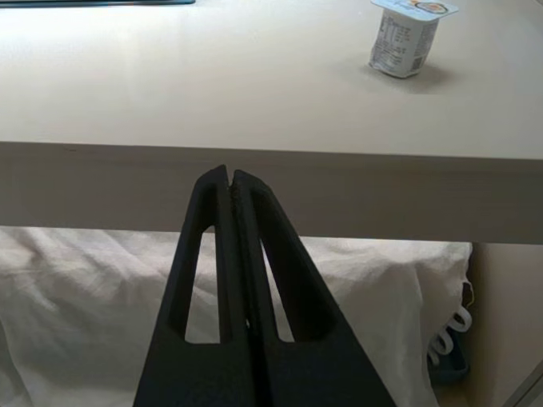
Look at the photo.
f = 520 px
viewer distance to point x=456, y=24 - 637 mm
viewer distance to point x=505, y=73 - 553 mm
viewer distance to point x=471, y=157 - 437 mm
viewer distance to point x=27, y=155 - 398 mm
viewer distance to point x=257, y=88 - 488 mm
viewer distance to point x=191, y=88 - 477 mm
